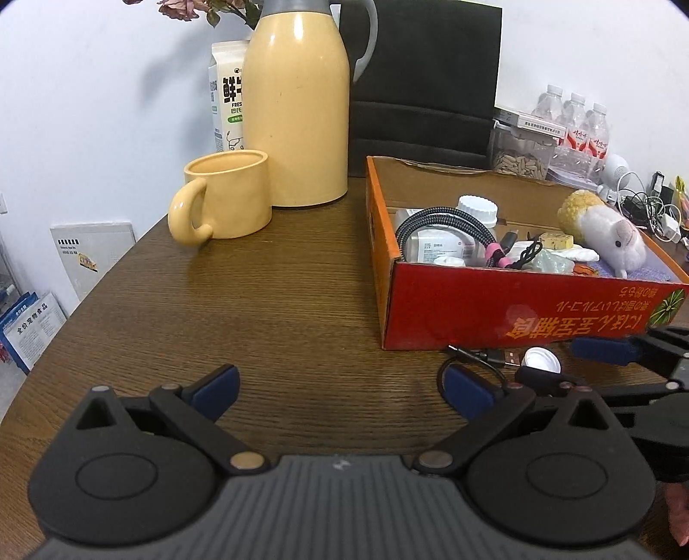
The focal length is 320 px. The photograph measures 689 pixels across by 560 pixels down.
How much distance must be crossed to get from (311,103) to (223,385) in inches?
12.41

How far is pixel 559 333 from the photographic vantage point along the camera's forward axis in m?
0.196

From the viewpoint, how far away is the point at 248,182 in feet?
0.980

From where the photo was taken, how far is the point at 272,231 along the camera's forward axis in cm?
33.7

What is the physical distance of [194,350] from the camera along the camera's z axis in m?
0.201

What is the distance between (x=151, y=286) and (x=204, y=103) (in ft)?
1.546

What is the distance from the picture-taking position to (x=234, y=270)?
27.6 cm

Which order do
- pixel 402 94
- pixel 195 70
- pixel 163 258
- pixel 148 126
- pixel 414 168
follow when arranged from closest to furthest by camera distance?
pixel 163 258 < pixel 414 168 < pixel 402 94 < pixel 195 70 < pixel 148 126

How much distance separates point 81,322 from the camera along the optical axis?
21.1cm

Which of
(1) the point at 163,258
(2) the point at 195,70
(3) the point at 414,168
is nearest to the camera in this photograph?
(1) the point at 163,258

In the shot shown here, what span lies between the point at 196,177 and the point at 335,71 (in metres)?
0.197

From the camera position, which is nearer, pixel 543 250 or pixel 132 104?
pixel 543 250

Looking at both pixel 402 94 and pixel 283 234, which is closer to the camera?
pixel 283 234

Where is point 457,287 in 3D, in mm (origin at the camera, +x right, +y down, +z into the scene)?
(63, 0, 169)

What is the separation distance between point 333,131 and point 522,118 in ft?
0.911

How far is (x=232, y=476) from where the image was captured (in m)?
0.053

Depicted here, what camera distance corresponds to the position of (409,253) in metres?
0.252

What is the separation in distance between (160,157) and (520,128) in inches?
27.96

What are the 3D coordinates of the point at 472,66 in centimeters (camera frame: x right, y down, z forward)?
(19.5, -33.2, 37.0)

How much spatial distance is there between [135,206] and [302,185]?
0.575m

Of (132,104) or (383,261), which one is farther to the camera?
(132,104)

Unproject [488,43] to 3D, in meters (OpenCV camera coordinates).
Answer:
(0.217, -0.363, 0.339)

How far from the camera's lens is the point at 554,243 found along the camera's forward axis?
0.809ft
